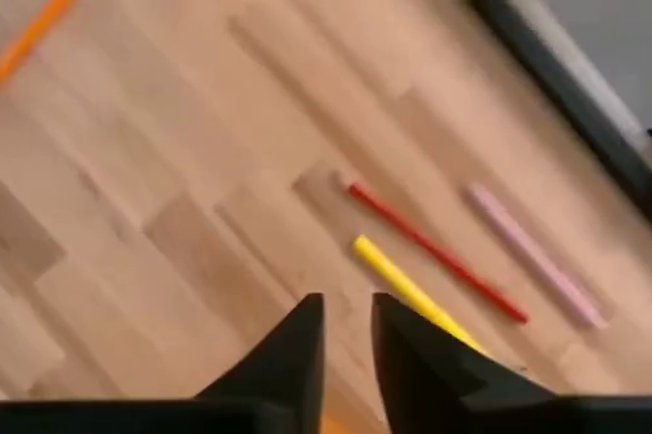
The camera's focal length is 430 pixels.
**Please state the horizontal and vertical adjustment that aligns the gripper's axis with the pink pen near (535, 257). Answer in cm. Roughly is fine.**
15 cm to the right and 7 cm down

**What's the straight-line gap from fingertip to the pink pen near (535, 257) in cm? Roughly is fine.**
roughly 25 cm

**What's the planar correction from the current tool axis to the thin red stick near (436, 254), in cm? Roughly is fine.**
8 cm to the right and 6 cm down

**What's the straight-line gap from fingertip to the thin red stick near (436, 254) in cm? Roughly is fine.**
roughly 21 cm

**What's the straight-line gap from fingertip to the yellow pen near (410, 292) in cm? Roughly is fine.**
roughly 19 cm

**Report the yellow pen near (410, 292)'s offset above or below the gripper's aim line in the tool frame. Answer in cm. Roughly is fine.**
8 cm down

